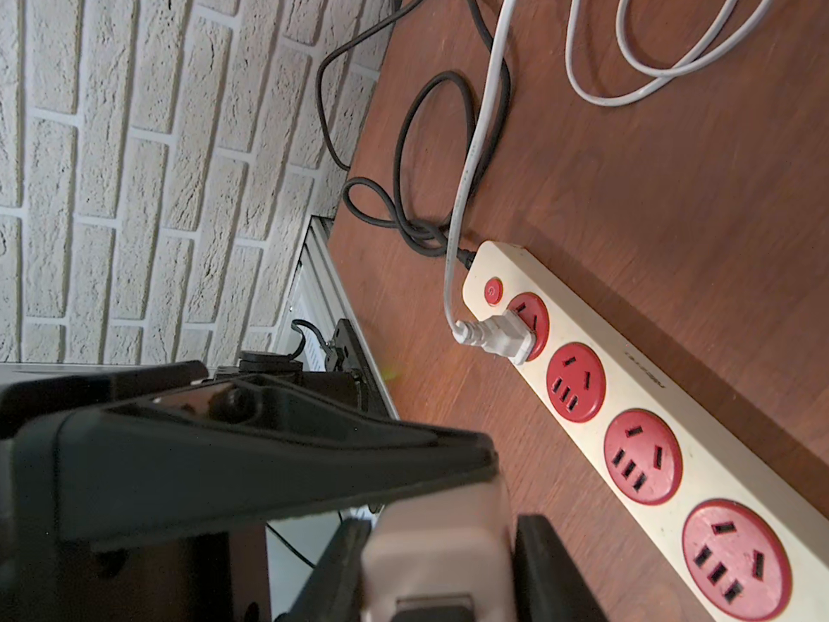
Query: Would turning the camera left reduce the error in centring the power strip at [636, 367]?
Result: no
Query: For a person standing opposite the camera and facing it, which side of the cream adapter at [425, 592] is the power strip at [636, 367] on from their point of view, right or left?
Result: left
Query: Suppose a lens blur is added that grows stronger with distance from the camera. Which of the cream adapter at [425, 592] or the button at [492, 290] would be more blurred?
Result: the button
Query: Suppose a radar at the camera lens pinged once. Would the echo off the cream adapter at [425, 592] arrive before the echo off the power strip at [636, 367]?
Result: yes
